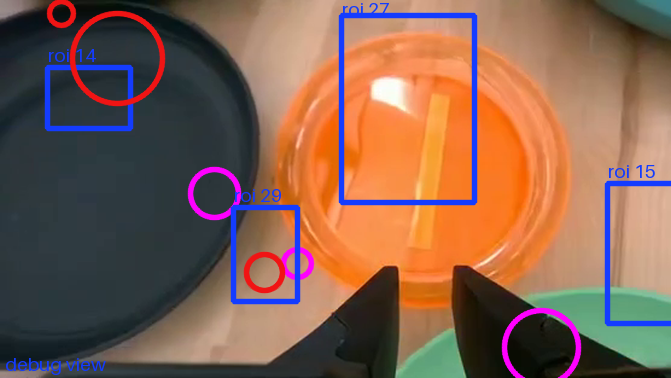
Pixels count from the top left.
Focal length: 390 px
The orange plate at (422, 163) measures 15.8 centimeters across.
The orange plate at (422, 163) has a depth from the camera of 21.9 centimeters.
